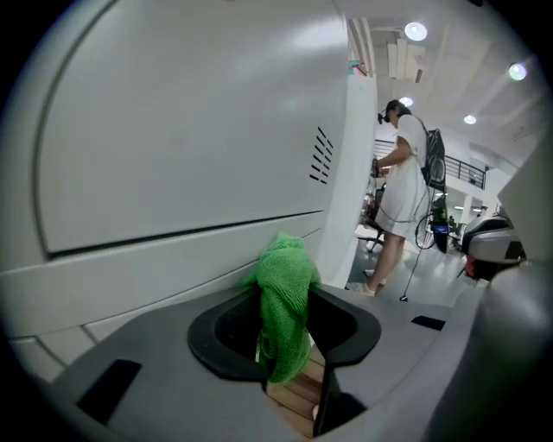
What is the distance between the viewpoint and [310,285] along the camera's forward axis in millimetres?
84

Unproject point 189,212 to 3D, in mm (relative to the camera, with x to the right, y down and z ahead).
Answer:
(-40, -3, 52)

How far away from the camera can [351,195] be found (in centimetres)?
25.0

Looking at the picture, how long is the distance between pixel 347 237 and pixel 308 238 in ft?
0.436

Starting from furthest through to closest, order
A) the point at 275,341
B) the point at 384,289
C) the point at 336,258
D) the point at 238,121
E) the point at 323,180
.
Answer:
the point at 384,289, the point at 336,258, the point at 323,180, the point at 275,341, the point at 238,121

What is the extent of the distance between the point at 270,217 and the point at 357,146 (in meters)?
0.257

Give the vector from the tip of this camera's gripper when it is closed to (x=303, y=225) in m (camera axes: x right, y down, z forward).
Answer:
(0.023, -0.047, 0.049)

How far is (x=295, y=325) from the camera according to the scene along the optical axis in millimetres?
78

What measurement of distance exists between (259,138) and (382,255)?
1.061 m

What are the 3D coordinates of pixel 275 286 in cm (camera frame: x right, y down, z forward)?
(-0.2, 4.3, 8.0)

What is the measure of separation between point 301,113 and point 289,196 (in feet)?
0.250

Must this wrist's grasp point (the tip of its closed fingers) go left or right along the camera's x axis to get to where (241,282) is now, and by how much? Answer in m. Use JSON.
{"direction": "left", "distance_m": 0.037}

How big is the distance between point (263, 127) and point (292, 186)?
5.6 centimetres

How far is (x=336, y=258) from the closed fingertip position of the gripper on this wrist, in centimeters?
22.0

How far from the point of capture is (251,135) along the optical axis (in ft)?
0.214

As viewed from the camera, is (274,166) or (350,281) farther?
(350,281)

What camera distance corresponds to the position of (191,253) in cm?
5.6

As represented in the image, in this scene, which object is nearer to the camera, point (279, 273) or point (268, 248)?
point (279, 273)

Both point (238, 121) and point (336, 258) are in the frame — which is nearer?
point (238, 121)

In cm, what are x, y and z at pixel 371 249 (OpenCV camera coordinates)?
(141.4, 45.2, 173.7)

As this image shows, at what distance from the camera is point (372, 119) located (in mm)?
195

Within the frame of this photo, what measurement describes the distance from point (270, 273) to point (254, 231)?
0.101 ft

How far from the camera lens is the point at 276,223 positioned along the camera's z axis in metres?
0.109

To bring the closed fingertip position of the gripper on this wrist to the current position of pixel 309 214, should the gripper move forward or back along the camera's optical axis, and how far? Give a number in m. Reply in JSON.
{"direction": "forward", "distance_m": 0.056}

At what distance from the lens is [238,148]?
0.204 ft

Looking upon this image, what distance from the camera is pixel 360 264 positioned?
1344 mm

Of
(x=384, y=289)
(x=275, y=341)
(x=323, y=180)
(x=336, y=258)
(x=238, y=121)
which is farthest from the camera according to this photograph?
(x=384, y=289)
